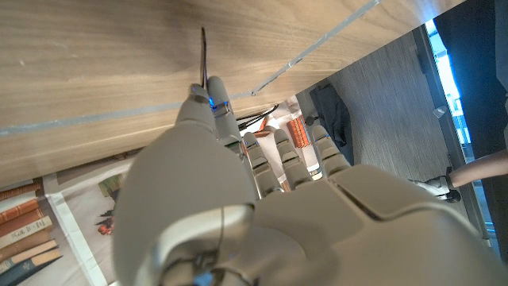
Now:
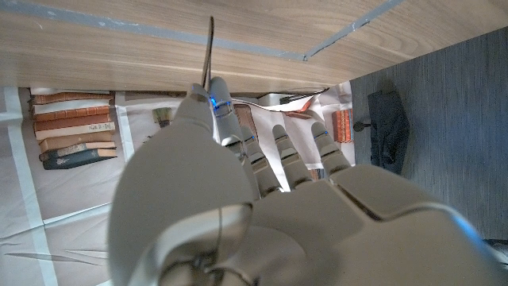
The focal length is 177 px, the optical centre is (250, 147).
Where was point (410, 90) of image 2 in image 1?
[340, 81]
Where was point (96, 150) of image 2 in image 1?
[29, 260]
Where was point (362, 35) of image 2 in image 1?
[298, 67]
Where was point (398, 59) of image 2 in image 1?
[329, 73]
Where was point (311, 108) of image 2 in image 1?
[268, 124]
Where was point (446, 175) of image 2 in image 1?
[385, 142]
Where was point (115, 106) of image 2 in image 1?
[46, 195]
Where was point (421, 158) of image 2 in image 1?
[364, 134]
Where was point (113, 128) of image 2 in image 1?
[48, 223]
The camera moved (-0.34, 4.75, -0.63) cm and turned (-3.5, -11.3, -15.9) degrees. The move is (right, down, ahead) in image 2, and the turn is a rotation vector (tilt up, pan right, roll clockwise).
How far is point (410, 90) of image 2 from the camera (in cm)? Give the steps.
Match in image 1: (340, 81)
Lens distortion: small, but non-square pixels can throw off triangulation
Estimated depth: about 123.8 cm
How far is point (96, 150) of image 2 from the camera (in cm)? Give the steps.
Match in image 1: (29, 260)
Lens distortion: small, but non-square pixels can throw off triangulation
Estimated depth: about 36.9 cm
